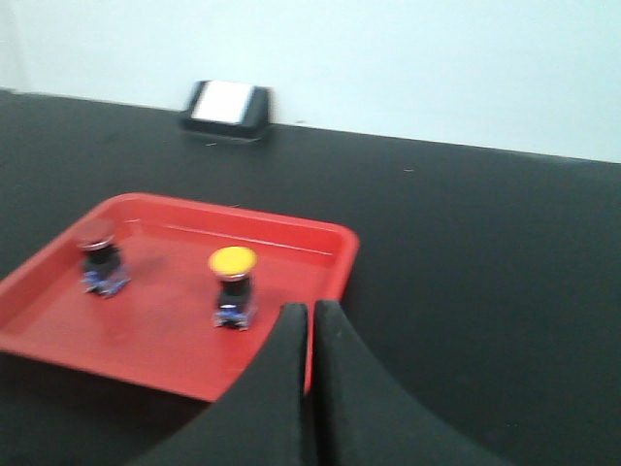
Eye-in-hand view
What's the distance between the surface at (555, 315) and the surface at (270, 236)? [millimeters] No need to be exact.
323 mm
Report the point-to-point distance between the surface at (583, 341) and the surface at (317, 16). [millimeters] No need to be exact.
622 mm
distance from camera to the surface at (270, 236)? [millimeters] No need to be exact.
586 mm
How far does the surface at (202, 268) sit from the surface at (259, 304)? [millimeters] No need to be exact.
91 mm
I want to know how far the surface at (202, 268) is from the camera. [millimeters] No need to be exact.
548 mm
